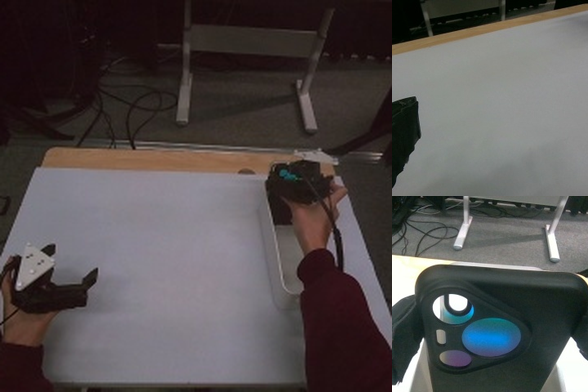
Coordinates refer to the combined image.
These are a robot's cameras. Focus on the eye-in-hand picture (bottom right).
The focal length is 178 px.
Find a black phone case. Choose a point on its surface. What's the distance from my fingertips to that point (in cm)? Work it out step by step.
Where the fingertips would meet: at (492, 307), depth ≈ 11.2 cm
Black phone case: at (501, 335), depth ≈ 8.4 cm
Ahead = object depth − fingertip depth = 8.4 − 11.2 = -2.8 cm
Right of the fingertips ≈ 0.2 cm
Down from the fingertips ≈ 1.1 cm
Distance = √(ahead² + right² + down²) = √((-2.8)² + 0.2² + 1.1²) = 3.0 cm
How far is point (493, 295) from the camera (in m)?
0.075
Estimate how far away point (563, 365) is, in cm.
21.6
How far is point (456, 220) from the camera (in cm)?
165.9
